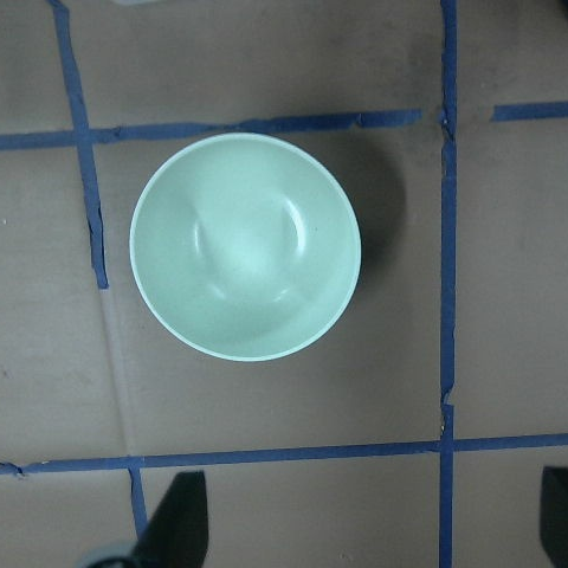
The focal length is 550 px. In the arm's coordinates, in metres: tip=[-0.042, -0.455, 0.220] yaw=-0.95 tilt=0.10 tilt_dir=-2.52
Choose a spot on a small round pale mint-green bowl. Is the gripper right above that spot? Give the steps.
Small round pale mint-green bowl: pixel (245, 231)
Going straight down, the gripper lands at: (348, 304)
Gap right in the picture ≈ -0.068 m
Gap up in the picture ≈ 0.054 m
Picture right, in the arm's axes = (cos(yaw), sin(yaw)) = (cos(-0.95), sin(-0.95)) = (0.582, -0.813)
Picture up, in the arm's axes = (-sin(yaw), cos(yaw)) = (0.813, 0.582)
Move = gap right · picture right + gap up · picture up = -0.068 · (0.582, -0.813) + 0.054 · (0.813, 0.582) = (0.004, 0.087) m
Goal = tip + move = (-0.042, -0.455) + (0.004, 0.087) = (-0.038, -0.368) m
Length of the move = √(0.004² + 0.087²) = 0.087 m
Lined up (within 0.02 m)? 0.087 ≥ 0.02, so no
